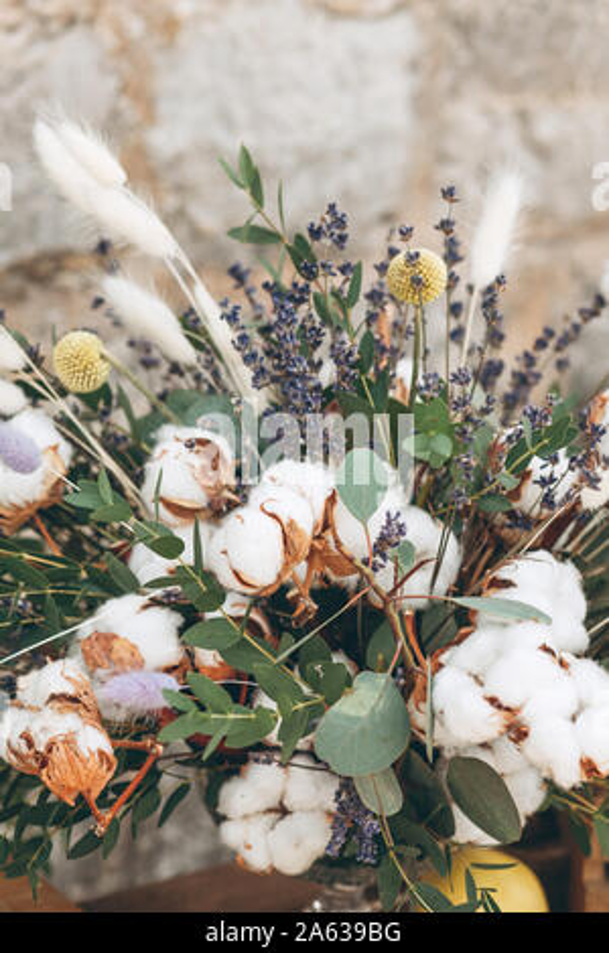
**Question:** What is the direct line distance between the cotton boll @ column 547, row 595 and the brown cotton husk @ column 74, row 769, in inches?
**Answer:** 9.3

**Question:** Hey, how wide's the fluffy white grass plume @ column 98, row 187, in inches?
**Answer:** 1.2

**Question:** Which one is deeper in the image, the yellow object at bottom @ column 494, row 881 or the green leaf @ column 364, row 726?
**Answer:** yellow object at bottom

